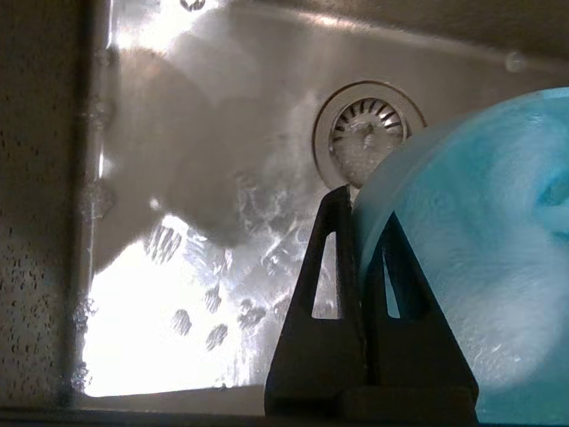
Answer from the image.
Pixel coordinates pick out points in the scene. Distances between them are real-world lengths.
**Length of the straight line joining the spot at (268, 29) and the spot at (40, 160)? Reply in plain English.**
The spot at (40, 160) lies at a distance from the spot at (268, 29) of about 8.0 inches.

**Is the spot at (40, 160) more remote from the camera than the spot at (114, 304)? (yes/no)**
No

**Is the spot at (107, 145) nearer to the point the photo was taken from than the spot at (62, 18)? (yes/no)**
No

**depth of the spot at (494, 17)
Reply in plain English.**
The spot at (494, 17) has a depth from the camera of 12.7 inches.

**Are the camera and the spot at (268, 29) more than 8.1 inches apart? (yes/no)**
Yes

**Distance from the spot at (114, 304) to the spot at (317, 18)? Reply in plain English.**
A straight line from the spot at (317, 18) to the spot at (114, 304) would be 11.5 inches long.

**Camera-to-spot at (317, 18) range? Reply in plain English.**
The camera is separated from the spot at (317, 18) by 13.3 inches.

